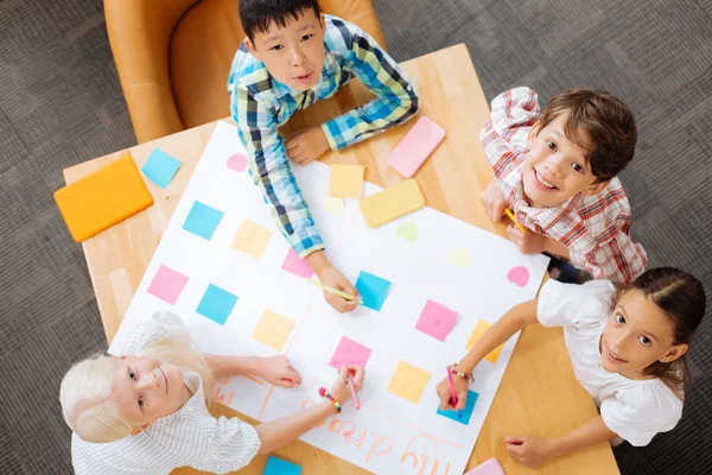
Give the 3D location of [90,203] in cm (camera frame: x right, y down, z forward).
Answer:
(-51, -7, 114)

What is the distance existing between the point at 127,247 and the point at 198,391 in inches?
12.7

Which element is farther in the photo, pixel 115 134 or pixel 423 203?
pixel 115 134

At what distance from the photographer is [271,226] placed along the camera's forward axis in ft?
3.74

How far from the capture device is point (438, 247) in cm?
111

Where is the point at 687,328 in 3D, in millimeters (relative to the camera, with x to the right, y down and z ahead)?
(510, 140, 910)

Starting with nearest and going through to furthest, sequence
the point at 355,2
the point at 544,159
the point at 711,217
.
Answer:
the point at 544,159 < the point at 355,2 < the point at 711,217

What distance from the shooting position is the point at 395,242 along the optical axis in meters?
1.12

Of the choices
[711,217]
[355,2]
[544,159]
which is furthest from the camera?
[711,217]

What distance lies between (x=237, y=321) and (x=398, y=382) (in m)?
0.32

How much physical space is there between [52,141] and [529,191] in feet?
4.92

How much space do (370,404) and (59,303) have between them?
1.14 metres

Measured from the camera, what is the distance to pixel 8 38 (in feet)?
6.28

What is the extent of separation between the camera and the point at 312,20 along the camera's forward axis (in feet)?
3.26

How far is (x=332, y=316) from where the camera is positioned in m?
1.09

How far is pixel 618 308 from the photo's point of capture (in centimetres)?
94

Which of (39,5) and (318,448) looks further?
(39,5)

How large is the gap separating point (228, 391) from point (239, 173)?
0.41 meters

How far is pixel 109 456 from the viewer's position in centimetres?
102

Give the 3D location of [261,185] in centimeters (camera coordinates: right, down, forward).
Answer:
(-18, -10, 113)

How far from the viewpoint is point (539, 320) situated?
1.02 meters

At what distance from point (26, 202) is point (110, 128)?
337 millimetres

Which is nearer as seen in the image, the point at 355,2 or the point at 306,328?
the point at 306,328
